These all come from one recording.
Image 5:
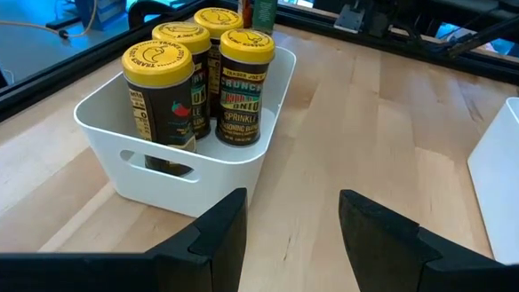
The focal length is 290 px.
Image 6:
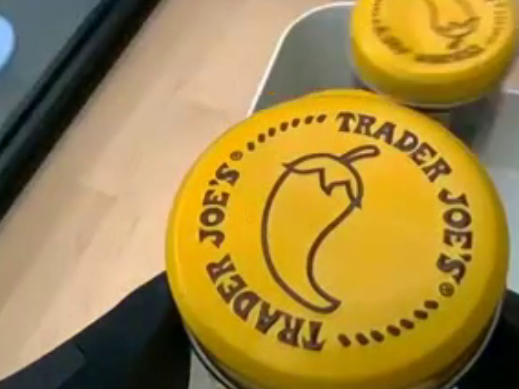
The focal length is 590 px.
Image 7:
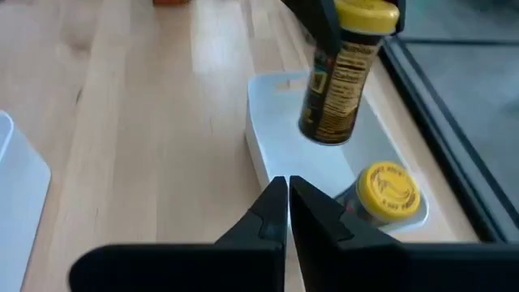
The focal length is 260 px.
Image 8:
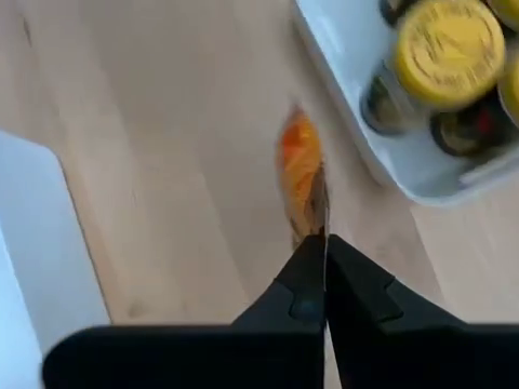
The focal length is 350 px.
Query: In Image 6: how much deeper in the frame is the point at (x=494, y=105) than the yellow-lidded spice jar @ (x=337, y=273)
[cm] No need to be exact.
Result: 11
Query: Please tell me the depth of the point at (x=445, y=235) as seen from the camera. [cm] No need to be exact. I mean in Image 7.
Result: 32
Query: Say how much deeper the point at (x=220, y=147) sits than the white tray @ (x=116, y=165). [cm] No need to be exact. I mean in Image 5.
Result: 9
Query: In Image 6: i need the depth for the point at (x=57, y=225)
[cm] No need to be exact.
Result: 29
